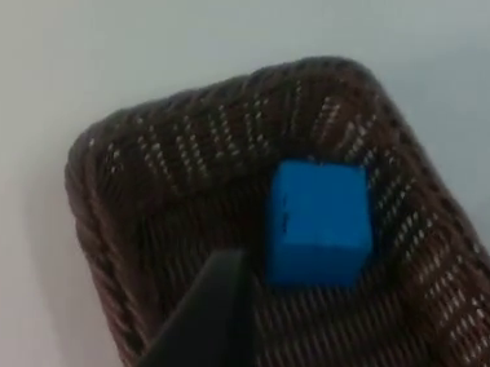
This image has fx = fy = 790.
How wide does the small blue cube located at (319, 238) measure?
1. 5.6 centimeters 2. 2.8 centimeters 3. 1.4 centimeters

1

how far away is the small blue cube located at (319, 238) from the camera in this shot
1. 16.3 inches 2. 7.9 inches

1

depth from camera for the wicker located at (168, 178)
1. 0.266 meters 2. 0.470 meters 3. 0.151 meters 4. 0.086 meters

2

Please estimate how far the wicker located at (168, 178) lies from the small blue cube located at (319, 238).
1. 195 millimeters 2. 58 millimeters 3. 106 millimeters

3

